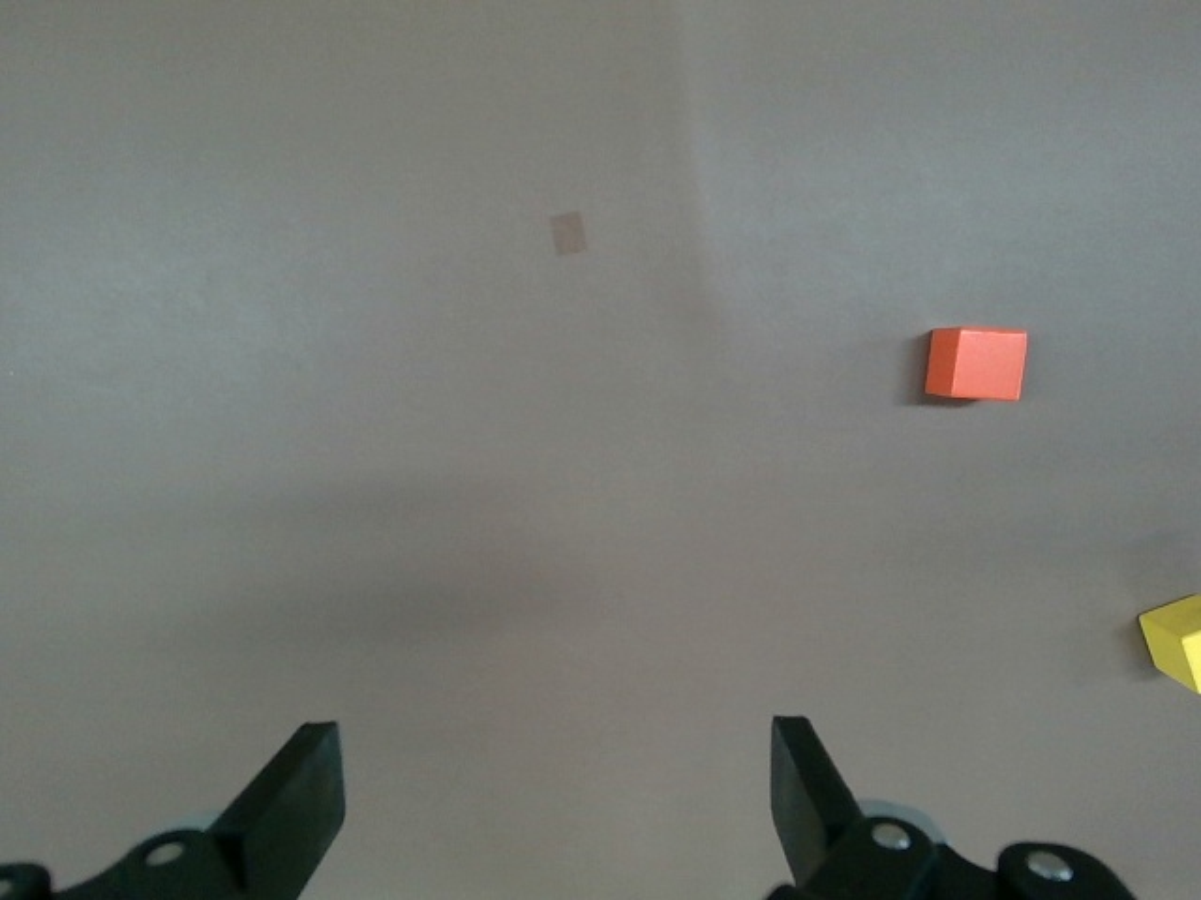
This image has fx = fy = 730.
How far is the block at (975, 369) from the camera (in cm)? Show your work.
Physical size: about 4.9 cm
Edges: (973, 397), (979, 326)
Size in the image = sqrt((979 - 973)^2 + (397 - 326)^2) = 71 px
Distance from the camera = focal length * physical size / size in the image = 730 * 4.9 / 71 = 50.4 cm
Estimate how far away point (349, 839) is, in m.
0.631
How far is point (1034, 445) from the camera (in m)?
0.560
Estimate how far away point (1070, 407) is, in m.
0.555
